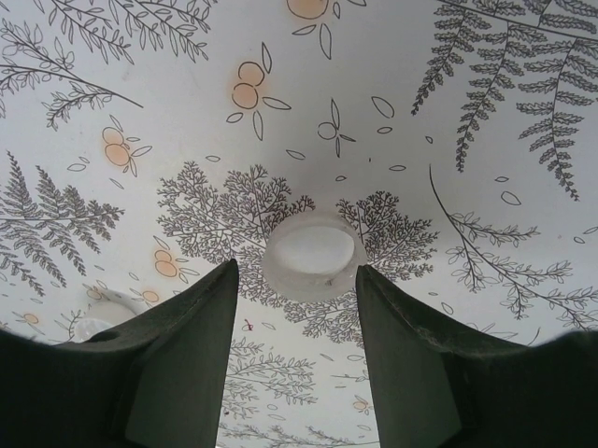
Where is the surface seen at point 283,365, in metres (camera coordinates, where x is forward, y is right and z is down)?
(0.208, -0.010, 0.081)

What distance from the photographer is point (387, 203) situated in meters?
0.145

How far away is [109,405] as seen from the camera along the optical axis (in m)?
0.056

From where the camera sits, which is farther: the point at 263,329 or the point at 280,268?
the point at 263,329

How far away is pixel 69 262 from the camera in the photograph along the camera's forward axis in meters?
0.189

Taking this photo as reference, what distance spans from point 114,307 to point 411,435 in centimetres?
17.5

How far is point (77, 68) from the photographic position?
0.133 metres

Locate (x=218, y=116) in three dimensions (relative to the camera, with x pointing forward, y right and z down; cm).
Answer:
(13.5, -3.0, -3.9)

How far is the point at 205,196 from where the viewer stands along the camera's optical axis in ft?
0.508

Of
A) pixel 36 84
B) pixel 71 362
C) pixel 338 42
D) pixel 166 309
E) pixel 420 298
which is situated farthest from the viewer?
pixel 420 298

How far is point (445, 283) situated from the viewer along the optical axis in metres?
0.161

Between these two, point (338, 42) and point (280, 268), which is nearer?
point (338, 42)

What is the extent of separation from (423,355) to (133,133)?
13.1 cm

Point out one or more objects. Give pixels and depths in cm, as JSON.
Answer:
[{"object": "table", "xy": [486, 308], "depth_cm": 16.5}, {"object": "white cap", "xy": [313, 252], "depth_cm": 16.0}]

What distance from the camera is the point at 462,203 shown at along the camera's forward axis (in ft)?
0.459

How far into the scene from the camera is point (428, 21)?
110 mm

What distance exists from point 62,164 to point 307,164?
0.107m

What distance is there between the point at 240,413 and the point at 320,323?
10.6cm
